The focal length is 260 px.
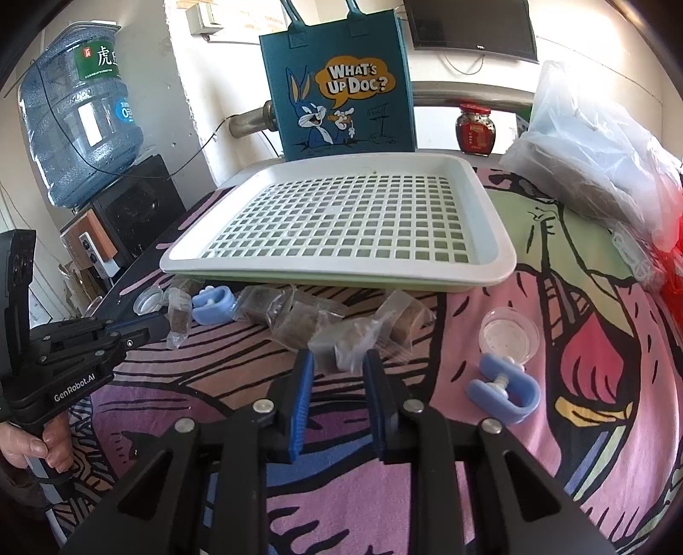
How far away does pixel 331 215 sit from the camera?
0.879 ft

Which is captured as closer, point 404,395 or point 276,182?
point 404,395

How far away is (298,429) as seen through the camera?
0.074 meters

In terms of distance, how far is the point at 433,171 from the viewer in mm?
311

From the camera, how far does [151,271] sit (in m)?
0.284

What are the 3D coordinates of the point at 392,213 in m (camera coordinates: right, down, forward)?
(0.054, -0.075, 0.251)

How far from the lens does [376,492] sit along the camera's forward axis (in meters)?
0.095

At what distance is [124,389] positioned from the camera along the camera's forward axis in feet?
0.514

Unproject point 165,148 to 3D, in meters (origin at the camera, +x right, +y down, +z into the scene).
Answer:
(-0.410, -0.333, 0.457)

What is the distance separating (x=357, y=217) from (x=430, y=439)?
0.225 metres

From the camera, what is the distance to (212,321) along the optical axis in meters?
0.193

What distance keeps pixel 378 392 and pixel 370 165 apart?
12.85 inches

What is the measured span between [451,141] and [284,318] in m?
1.602

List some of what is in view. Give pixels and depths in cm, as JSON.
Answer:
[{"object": "blue cartoon bag", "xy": [341, 86], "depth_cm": 36.5}, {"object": "bench", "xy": [555, 273], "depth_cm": 16.7}, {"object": "white lattice tray", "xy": [490, 273], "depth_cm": 13.8}]

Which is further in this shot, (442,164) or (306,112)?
(306,112)

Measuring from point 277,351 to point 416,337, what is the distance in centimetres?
9.1

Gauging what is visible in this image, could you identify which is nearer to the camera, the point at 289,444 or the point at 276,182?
the point at 289,444

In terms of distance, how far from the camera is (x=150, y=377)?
0.164 m
